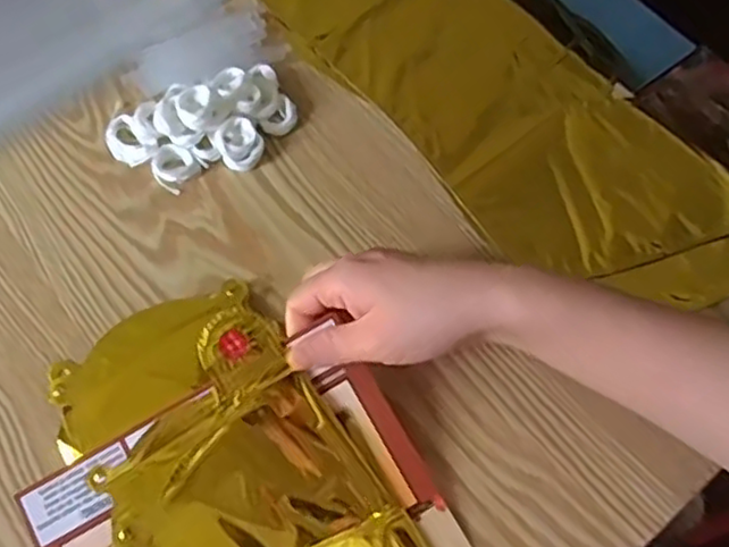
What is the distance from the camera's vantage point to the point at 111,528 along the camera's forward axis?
38.1 cm

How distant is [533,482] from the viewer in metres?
0.422

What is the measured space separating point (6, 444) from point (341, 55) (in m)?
0.341

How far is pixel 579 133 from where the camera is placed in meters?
0.527

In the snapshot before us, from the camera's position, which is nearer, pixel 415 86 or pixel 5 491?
pixel 5 491

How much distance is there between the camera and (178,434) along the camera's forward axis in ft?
1.294

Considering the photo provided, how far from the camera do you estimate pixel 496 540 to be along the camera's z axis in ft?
1.330

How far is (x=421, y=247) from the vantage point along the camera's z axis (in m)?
0.478

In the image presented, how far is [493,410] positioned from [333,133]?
209 mm

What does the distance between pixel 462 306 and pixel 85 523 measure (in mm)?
222

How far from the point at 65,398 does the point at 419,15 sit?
369 mm

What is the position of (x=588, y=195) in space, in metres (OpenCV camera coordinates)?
(0.146, -0.052, 0.506)

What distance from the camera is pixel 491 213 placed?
49.8 centimetres

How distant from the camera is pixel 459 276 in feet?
1.194

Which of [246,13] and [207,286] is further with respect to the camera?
[246,13]

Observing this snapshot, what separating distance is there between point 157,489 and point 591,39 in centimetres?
45.6

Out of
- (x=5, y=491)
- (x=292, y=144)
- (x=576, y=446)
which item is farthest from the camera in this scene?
(x=292, y=144)

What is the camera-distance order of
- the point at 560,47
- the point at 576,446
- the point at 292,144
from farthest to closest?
the point at 560,47, the point at 292,144, the point at 576,446

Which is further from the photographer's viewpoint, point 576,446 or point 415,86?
point 415,86

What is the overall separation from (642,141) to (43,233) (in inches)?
15.94

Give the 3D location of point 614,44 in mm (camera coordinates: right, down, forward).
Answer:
(193, -179, 597)

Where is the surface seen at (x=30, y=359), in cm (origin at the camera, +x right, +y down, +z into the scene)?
(-19.1, 4.9, 41.8)

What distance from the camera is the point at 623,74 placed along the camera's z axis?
0.577 m
